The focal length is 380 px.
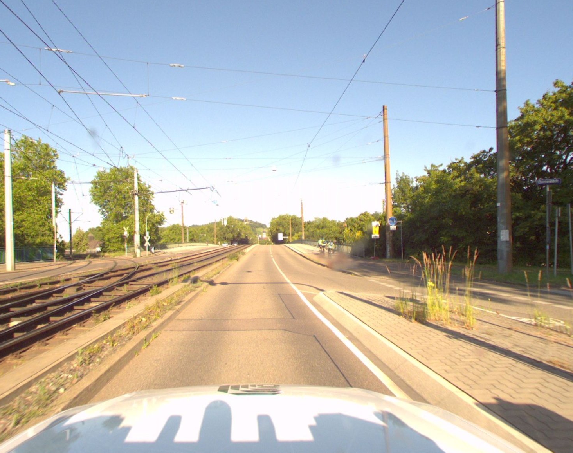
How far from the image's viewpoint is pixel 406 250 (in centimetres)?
2846

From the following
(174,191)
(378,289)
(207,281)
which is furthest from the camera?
(174,191)

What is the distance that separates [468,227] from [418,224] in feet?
9.12

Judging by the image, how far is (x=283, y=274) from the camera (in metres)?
19.6

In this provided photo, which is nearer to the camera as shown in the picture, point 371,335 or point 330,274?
point 371,335

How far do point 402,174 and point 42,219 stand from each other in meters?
36.3

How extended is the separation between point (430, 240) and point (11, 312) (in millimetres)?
24389

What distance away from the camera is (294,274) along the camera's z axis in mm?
19635

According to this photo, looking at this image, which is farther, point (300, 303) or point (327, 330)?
point (300, 303)

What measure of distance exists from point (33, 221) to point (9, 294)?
28.6m

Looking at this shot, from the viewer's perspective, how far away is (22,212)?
39.3m

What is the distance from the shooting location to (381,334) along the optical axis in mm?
5887

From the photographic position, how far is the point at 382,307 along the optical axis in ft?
27.3

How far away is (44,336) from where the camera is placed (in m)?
5.60

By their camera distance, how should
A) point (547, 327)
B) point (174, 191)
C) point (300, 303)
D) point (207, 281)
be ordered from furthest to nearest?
point (174, 191), point (207, 281), point (300, 303), point (547, 327)

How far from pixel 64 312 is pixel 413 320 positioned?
7.13 meters

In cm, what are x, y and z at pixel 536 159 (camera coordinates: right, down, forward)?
(1446, -387, 2443)

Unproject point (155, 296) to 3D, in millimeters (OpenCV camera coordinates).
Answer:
(-3566, 1851, 9818)

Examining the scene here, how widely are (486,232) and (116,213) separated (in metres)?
52.5

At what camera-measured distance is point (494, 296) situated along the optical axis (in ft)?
36.6

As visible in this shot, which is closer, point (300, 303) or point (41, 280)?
point (300, 303)

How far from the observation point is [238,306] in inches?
372

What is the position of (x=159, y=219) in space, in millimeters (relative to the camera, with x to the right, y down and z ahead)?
(-22403, -1174, 64036)
